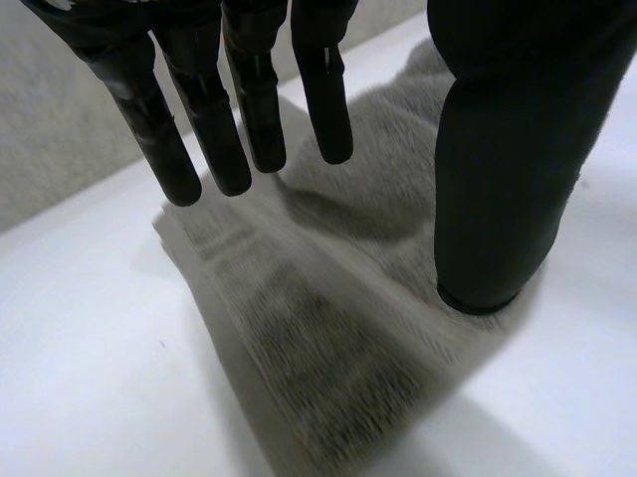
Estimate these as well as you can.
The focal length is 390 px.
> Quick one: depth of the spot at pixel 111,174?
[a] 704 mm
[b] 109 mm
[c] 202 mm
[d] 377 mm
[a] 704 mm
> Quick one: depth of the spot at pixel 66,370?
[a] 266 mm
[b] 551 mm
[a] 266 mm
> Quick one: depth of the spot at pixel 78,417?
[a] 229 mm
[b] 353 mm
[a] 229 mm
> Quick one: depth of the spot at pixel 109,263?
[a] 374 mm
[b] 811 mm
[a] 374 mm
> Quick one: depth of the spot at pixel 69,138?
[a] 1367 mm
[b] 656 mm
[b] 656 mm
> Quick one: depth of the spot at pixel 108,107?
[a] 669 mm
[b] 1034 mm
[a] 669 mm
